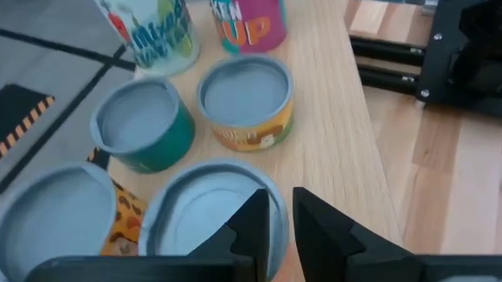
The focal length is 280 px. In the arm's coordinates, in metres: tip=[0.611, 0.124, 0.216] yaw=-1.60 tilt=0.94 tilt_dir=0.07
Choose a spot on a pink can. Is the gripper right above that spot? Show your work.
Pink can: pixel (249, 13)
Where the gripper would land: (281, 209)
Error right in the image ≈ -0.016 m
Error up in the image ≈ 0.159 m
Image right, in the arm's axes = (cos(yaw), sin(yaw)) = (cos(-1.60), sin(-1.60)) = (-0.029, -1.000)
Image up, in the arm's axes = (-sin(yaw), cos(yaw)) = (1.000, -0.029)
Move = error right × image right + error up × image up = -0.016 × (-0.029, -1.000) + 0.159 × (1.000, -0.029) = (0.159, 0.011) m
Target = tip + move = (0.611, 0.124) + (0.159, 0.011) = (0.770, 0.135) m
Distance to move = √(0.159² + 0.011²) = 0.159 m
Lined up (within 0.02 m)? 0.159 ≥ 0.02, so no
